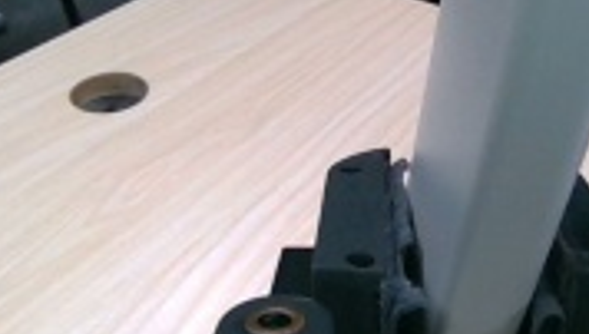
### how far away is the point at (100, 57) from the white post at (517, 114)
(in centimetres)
About 50.0 cm apart.

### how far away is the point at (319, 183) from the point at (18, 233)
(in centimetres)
About 16.1 cm apart.

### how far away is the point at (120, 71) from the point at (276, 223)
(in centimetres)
About 19.3 cm apart.

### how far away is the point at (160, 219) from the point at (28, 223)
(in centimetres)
About 6.8 cm apart.

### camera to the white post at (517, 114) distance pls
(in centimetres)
Roughly 6.3 cm from the viewpoint.

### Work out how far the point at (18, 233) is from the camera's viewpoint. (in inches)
Maybe 15.5 in.

